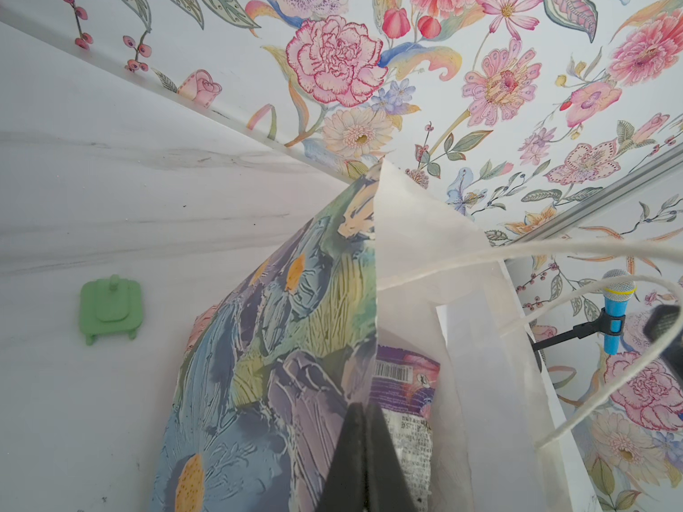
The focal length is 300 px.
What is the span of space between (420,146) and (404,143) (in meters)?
0.039

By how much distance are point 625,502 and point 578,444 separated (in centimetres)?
11.8

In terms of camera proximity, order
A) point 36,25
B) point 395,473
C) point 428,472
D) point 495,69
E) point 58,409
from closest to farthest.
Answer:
point 395,473
point 428,472
point 58,409
point 36,25
point 495,69

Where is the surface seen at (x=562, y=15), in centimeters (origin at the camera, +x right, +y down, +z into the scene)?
(34.8, -35.3, 43.8)

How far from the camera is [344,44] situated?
1.504 feet

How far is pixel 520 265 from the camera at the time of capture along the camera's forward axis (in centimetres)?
92.4

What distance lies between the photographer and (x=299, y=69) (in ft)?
1.586

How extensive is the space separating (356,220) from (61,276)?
0.310 metres

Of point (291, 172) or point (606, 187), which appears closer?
point (291, 172)

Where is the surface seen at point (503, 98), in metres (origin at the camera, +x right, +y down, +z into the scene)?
(0.311, -0.281, 0.547)

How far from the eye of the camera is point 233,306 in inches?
7.34

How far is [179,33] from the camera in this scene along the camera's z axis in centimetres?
43.3

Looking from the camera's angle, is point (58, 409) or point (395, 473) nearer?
point (395, 473)

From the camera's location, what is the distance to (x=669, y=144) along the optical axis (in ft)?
2.126

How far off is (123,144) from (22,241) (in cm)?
15.0

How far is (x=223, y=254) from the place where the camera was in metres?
0.391

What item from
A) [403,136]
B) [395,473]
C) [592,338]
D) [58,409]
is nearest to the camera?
[395,473]

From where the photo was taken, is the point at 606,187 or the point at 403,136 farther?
the point at 606,187

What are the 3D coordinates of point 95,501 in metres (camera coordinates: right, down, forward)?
(-0.182, 0.171, 0.244)

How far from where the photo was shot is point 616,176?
72.1 centimetres

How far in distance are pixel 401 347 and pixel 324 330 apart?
143 mm

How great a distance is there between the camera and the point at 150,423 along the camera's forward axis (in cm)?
28.0

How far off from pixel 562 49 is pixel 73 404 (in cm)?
76.9
